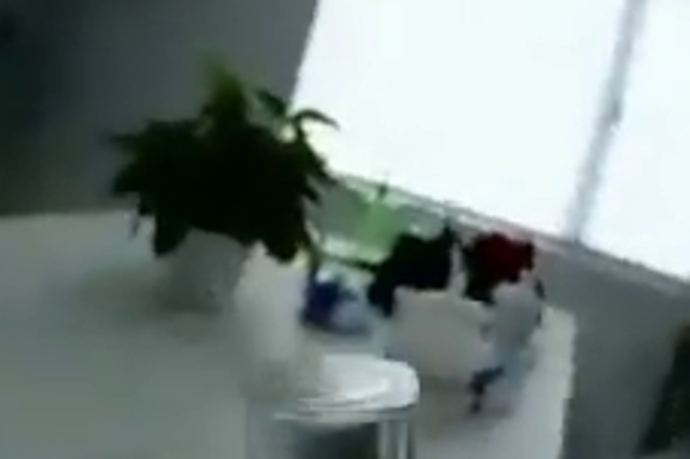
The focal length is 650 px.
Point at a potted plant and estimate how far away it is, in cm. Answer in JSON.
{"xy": [232, 177], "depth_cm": 95.2}
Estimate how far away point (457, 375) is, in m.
0.807
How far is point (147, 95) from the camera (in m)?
2.653
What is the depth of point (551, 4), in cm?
204.1
